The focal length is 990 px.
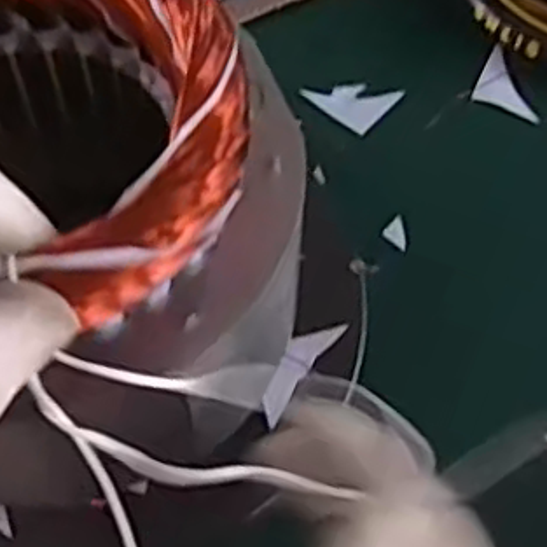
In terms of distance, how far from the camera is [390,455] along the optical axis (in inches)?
9.94

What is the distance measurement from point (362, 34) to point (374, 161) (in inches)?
2.96

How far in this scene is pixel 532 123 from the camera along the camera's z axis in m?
0.432

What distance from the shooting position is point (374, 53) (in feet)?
1.492

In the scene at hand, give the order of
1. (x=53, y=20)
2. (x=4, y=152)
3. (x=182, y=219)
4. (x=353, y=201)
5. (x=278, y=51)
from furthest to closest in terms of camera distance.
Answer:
(x=278, y=51), (x=353, y=201), (x=4, y=152), (x=53, y=20), (x=182, y=219)

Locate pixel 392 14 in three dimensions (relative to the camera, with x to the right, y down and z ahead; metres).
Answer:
(0.056, -0.123, 0.467)

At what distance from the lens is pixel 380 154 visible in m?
0.424

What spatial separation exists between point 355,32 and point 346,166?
80 mm

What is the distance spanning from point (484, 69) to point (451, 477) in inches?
9.86

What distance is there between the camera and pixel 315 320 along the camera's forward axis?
0.365 metres

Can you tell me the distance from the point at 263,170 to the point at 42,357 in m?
0.090

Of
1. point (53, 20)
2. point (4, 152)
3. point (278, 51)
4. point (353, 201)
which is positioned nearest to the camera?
point (53, 20)

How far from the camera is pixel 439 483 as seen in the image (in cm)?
24.5

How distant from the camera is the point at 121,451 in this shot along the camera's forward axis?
24.1 cm

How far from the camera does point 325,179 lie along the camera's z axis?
41.7 centimetres

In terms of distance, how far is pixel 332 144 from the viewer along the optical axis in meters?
0.428

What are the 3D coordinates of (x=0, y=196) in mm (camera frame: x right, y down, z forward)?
(-60, -17, 216)

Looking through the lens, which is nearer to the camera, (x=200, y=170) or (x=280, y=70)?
(x=200, y=170)

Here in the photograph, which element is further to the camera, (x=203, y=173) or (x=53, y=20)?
(x=53, y=20)

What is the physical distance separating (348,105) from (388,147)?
0.030m

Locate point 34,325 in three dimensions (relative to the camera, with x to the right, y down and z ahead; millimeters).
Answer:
(-51, 11, 210)

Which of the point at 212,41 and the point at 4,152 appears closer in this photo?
the point at 212,41

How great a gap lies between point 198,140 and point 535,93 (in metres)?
0.244
